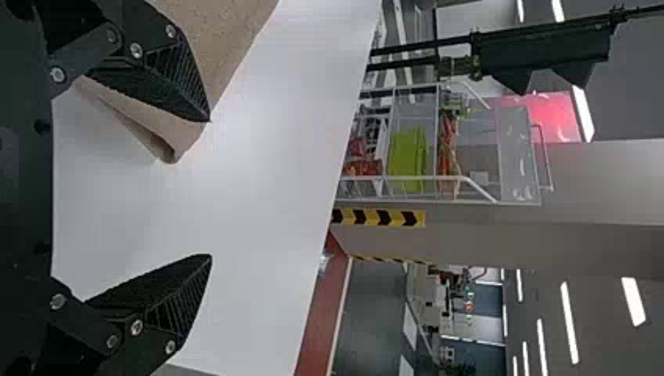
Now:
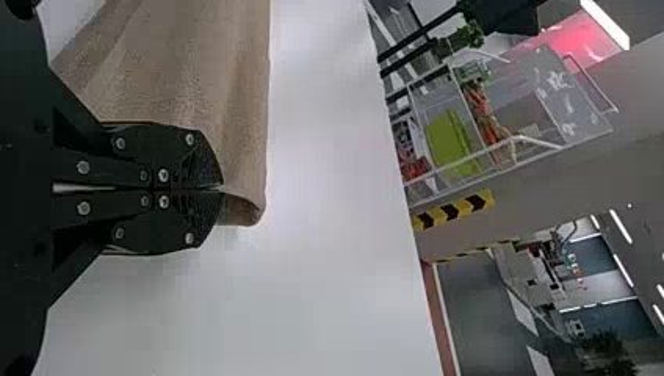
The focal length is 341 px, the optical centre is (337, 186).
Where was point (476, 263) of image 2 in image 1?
[389, 272]
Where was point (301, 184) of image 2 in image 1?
[237, 145]
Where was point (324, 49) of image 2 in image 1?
[320, 25]
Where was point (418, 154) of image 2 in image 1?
[377, 155]
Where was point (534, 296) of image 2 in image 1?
[426, 316]
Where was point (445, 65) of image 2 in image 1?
[436, 85]
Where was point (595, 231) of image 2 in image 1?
[499, 281]
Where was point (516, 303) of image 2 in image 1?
[408, 317]
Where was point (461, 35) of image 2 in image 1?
[466, 62]
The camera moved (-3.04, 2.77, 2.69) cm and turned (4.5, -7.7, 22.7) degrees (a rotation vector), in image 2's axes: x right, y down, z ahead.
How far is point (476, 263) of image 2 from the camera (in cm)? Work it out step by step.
Match in image 1: (389, 272)
Lens distortion: small
With the camera's turn undone = (389, 272) rotated by (-4.5, 7.7, -22.7) degrees = (474, 266)
Disparity in y = 266 − 263 = 3 px, too small to triangulate
Depth ≈ 498.9 cm
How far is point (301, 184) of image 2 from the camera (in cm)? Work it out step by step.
Match in image 1: (237, 145)
Lens distortion: small
With the camera's turn undone = (237, 145) rotated by (-4.5, 7.7, -22.7) degrees = (282, 204)
Disparity in y = 204 − 184 = 20 px
Pixels from centre = 204 − 186 = 18 px
Depth = (focal length × move down − pixels from centre × move ahead) / disparity = (341 × 2.77 − 18 × 2.69) / 20 = (944.57 − 48.42) / 20 = 896.15 / 20 = 44.8 cm
